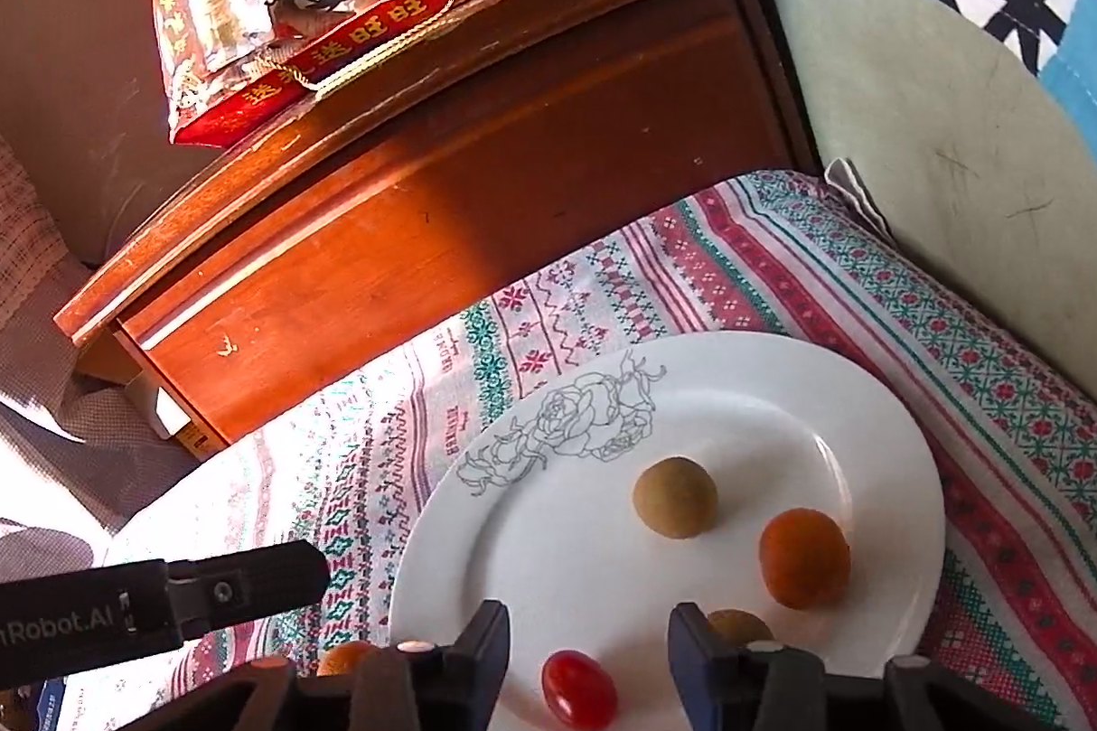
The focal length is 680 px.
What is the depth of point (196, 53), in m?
0.429
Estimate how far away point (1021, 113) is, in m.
0.158
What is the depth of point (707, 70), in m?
0.322
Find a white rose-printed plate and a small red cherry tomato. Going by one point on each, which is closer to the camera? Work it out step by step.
White rose-printed plate: pixel (502, 539), depth: about 27.0 cm
Small red cherry tomato: pixel (579, 690), depth: about 19.1 cm
Depths: 19.1 < 27.0
Closer to the camera: small red cherry tomato
